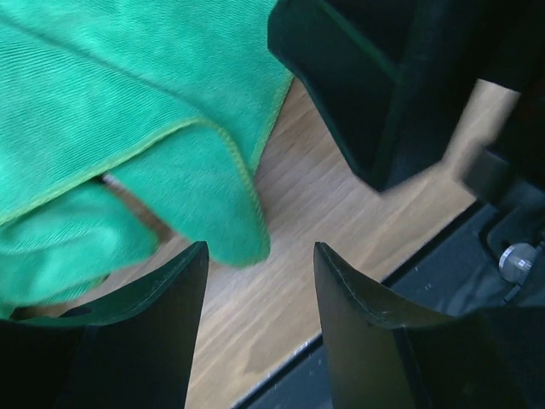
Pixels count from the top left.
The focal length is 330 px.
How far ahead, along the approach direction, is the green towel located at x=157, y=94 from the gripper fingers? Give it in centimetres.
7.0 cm.
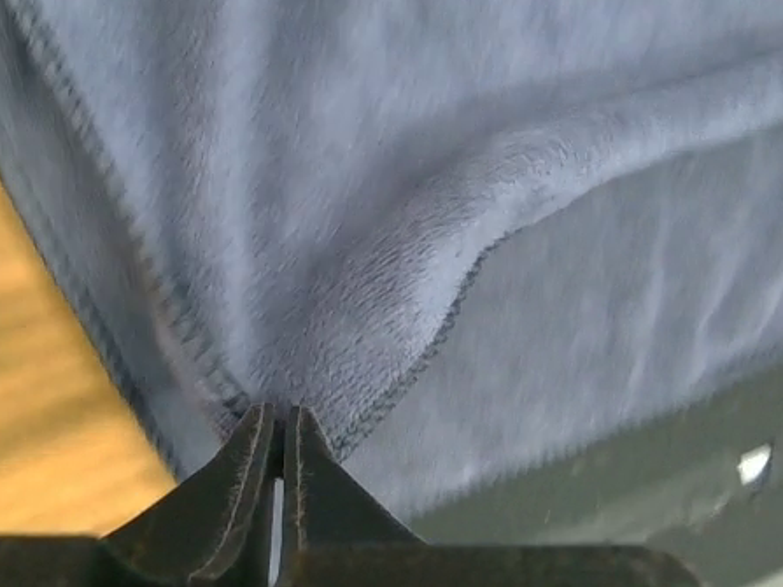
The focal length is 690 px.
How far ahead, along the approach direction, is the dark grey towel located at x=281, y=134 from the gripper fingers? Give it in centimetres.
5.9 cm.
